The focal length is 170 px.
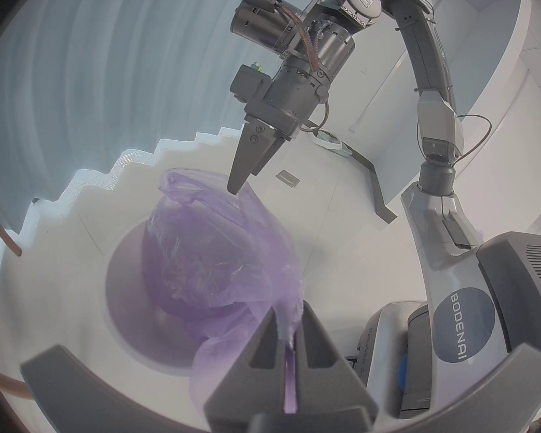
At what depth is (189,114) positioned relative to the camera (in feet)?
2.170

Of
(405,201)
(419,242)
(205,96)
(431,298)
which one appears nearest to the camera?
(431,298)

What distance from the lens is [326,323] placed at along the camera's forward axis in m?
0.453

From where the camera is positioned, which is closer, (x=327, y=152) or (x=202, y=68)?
(x=202, y=68)

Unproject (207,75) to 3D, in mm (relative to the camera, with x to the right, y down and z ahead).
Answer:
(-274, -576, 551)

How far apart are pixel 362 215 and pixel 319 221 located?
0.415 metres

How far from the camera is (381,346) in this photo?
0.224 meters

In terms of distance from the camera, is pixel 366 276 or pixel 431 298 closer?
pixel 431 298

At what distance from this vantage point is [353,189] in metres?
1.190

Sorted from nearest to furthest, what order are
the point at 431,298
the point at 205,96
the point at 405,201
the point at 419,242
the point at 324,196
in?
the point at 431,298
the point at 419,242
the point at 405,201
the point at 205,96
the point at 324,196

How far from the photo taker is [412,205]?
0.295 meters

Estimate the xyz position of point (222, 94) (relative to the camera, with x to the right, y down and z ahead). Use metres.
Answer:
(-0.255, -0.620, 0.732)

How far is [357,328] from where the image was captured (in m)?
0.463

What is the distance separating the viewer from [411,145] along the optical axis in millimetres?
1062

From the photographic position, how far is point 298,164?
1.102 meters

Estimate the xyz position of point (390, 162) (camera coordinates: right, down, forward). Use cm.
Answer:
(113.2, -51.3, 131.5)

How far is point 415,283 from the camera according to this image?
718 mm

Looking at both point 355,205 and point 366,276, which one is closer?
point 366,276

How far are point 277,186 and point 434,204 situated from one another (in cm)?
66.4

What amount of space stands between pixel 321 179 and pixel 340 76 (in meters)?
1.380

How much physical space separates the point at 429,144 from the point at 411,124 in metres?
1.684

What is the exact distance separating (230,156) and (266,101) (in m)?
0.789

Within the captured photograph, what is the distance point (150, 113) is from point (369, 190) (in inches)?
61.54
